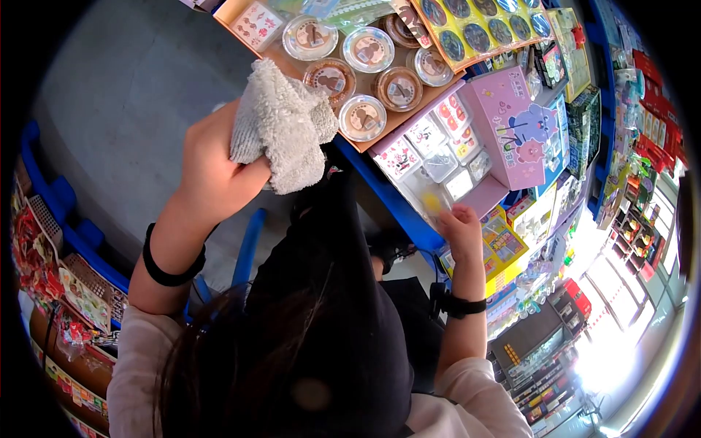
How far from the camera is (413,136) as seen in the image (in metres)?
0.300

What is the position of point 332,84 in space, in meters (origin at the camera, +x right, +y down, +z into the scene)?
(-0.023, -0.162, 0.219)

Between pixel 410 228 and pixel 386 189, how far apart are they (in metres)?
0.120

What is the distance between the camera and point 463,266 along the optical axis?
34.5 centimetres

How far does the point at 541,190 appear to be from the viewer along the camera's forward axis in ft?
1.438

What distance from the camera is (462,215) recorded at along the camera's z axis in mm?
403

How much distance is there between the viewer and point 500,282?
0.472m

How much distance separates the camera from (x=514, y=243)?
0.447m

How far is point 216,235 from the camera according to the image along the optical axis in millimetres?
533

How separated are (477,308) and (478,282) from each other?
0.046m

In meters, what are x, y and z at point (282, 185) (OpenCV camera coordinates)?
(-0.058, -0.035, 0.179)

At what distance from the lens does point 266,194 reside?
510 mm

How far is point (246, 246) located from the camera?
459 mm

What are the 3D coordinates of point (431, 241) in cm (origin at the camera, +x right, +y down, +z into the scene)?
(19.5, 3.6, 52.3)
